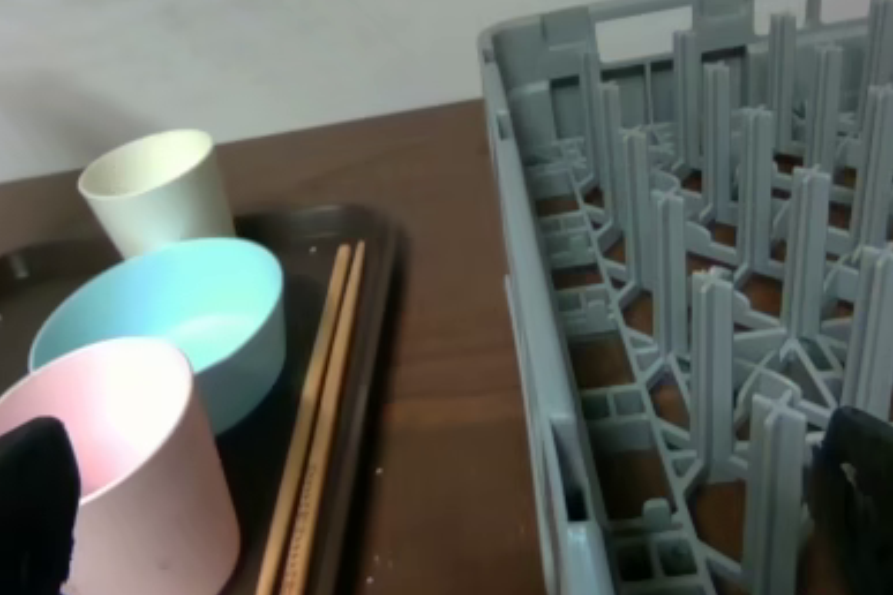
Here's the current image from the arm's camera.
The distance from the gripper fingertips to the pink cup is what?
(A) 526 mm (B) 100 mm (C) 302 mm (D) 174 mm
=> D
